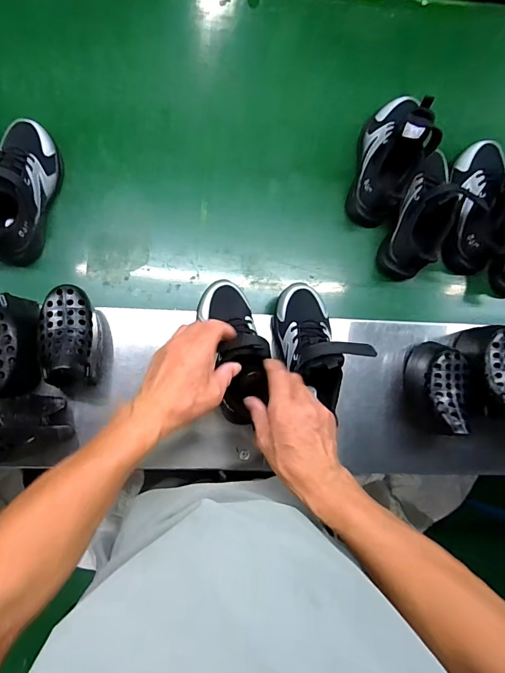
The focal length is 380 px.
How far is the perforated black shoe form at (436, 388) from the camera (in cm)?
55.5
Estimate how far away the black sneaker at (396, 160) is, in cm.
59.4
